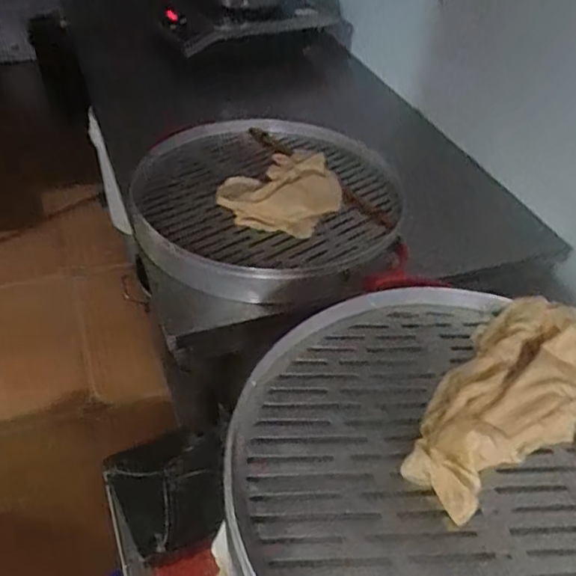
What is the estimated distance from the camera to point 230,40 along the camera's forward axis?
1684 millimetres

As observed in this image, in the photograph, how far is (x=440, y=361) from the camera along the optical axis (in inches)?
25.55

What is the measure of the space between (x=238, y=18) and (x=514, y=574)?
5.116ft

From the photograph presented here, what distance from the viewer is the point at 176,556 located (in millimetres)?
724

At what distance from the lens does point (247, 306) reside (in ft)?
2.943

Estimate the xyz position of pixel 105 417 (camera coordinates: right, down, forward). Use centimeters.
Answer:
(-51.3, 36.5, 169.8)

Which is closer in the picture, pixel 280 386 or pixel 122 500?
pixel 280 386

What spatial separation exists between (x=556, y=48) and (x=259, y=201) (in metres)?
0.848

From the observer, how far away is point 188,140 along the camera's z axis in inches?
46.77

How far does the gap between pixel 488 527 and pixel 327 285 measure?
1.501 ft

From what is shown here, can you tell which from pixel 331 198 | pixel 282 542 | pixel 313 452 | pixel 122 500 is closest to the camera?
pixel 282 542

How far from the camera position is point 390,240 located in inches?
37.71

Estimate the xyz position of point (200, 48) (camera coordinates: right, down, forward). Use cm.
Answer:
(-23.3, -63.4, 159.9)

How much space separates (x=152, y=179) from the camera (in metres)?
1.422

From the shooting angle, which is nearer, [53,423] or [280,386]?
[280,386]

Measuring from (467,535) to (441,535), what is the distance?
0.069 feet

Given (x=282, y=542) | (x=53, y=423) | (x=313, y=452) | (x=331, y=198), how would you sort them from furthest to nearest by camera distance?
(x=53, y=423) > (x=331, y=198) > (x=313, y=452) > (x=282, y=542)

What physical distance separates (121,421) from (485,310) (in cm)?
126.7

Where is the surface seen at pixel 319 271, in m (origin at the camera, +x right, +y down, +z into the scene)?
(0.047, -0.024, 0.886)

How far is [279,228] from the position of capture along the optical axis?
0.969 m

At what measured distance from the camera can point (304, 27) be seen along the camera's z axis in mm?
1821

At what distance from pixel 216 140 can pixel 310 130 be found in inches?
8.73

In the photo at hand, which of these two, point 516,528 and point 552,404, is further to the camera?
point 552,404
